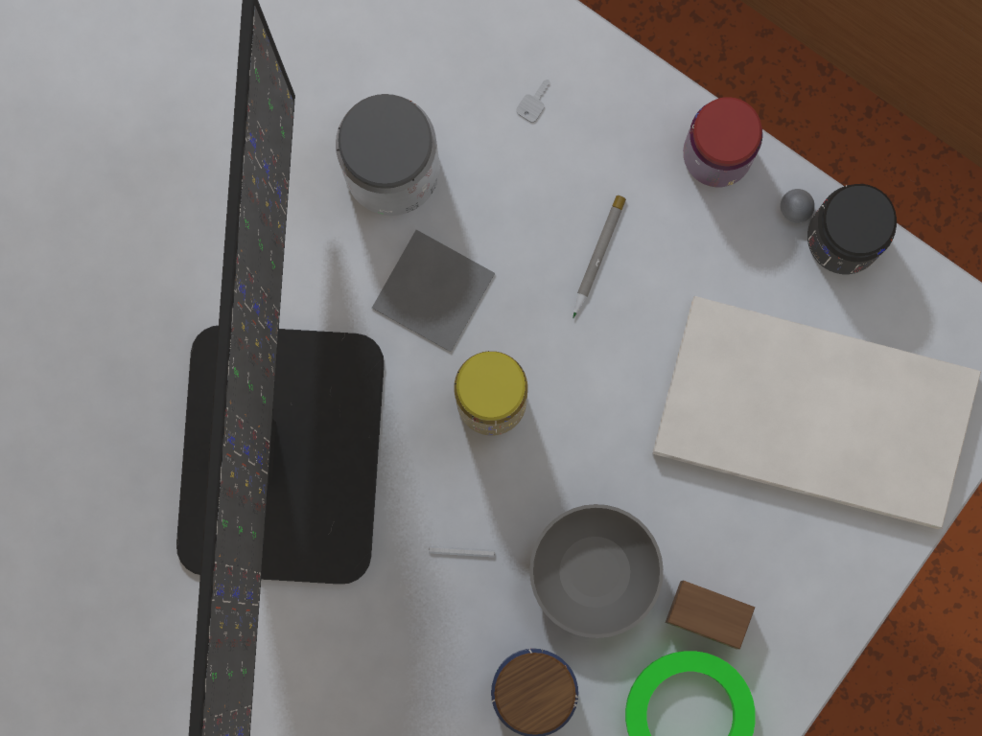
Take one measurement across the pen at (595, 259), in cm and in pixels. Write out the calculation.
True size ~ 11.5 cm
Edges: (573, 317), (621, 196)
Size in pixels = sqrt((621 - 573)**2 + (317 - 196)**2) = 130 px
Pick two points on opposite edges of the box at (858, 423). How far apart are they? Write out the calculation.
True size ~ 25.7 cm
Edges: (672, 374), (960, 450)
Size in pixels = sqrt((960 - 672)**2 + (450 - 374)**2) = 298 px
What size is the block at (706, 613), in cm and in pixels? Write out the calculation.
True size ~ 6.6 cm
Edges: (673, 601), (746, 628)
Size in pixels = sqrt((746 - 673)**2 + (628 - 601)**2) = 78 px
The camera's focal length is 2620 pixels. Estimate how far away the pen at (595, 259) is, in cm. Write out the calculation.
Depth = focal length * true size / size in pixels = 2620 * 11.5 / 130 = 231.8 cm
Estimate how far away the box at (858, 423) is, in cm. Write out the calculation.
Depth = focal length * true size / size in pixels = 2620 * 25.7 / 298 = 226.0 cm
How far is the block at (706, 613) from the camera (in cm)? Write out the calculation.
Depth = focal length * true size / size in pixels = 2620 * 6.6 / 78 = 221.7 cm
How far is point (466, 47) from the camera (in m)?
2.333
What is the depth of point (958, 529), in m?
3.028
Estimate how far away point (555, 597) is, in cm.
227.1
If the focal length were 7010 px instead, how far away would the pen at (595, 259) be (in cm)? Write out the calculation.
Depth = focal length * true size / size in pixels = 7010 * 11.5 / 130 = 620.1 cm
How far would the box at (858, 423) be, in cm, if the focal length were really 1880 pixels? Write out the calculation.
Depth = focal length * true size / size in pixels = 1880 * 25.7 / 298 = 162.1 cm
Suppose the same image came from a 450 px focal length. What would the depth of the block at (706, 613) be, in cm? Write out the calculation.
Depth = focal length * true size / size in pixels = 450 * 6.6 / 78 = 38.1 cm
